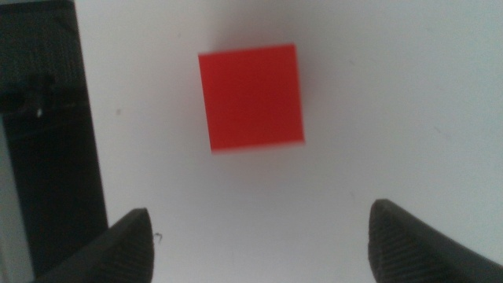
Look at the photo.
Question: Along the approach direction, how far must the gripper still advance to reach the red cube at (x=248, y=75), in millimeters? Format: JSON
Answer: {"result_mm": 71}

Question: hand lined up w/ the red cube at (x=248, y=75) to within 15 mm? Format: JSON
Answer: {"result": false}

